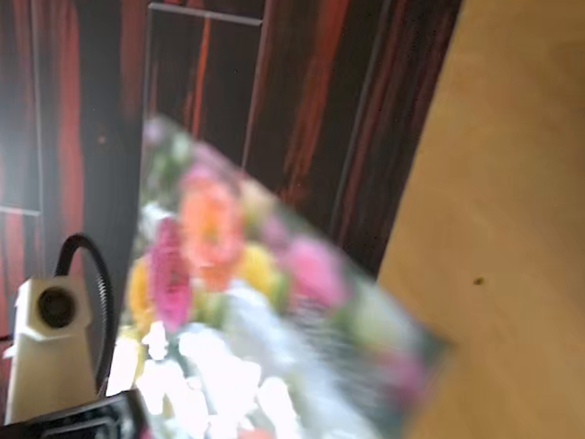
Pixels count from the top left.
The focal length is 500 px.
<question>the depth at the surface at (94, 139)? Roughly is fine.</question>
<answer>514 millimetres</answer>
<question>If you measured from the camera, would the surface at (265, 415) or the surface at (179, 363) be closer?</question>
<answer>the surface at (265, 415)</answer>
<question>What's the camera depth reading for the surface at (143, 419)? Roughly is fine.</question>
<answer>165 millimetres</answer>
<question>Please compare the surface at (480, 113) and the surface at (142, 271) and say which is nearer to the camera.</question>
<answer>the surface at (142, 271)</answer>
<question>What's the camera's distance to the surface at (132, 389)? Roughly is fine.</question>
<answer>170 millimetres</answer>
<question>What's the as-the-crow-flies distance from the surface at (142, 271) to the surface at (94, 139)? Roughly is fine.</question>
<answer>393 millimetres</answer>
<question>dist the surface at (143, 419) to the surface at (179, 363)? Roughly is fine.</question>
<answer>33 millimetres</answer>
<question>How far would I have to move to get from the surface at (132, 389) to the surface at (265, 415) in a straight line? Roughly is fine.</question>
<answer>73 millimetres</answer>
